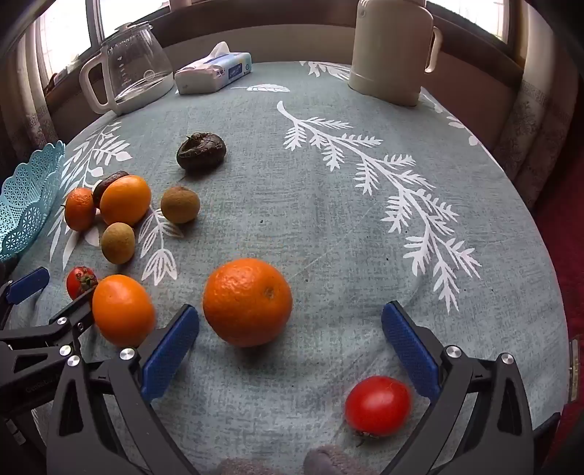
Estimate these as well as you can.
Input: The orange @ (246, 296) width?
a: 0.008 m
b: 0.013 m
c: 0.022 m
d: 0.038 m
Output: d: 0.038 m
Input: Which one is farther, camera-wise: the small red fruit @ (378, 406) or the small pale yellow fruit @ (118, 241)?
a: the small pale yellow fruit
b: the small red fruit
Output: a: the small pale yellow fruit
